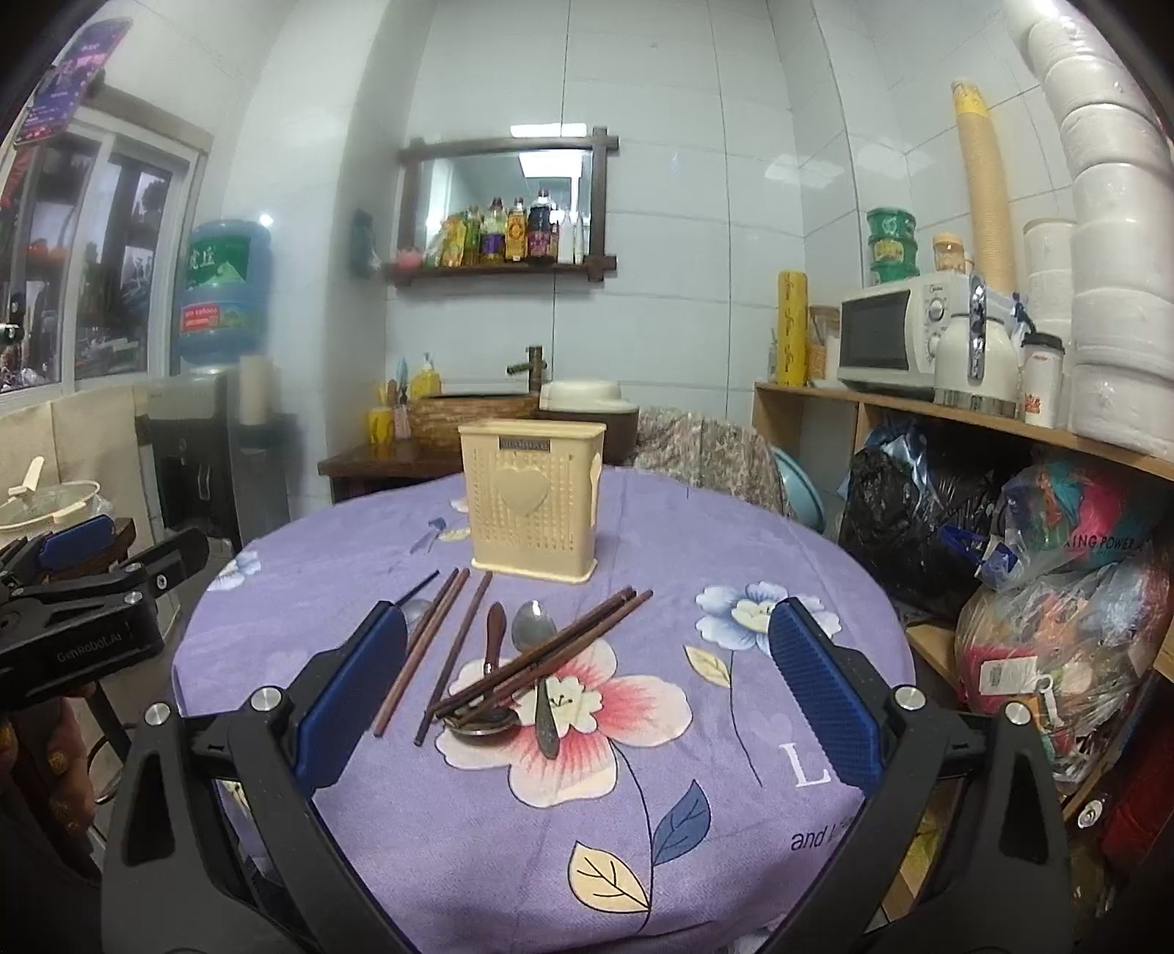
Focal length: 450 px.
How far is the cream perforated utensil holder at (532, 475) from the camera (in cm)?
47.4
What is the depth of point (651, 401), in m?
1.486
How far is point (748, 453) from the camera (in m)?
1.049
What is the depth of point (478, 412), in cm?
105.5
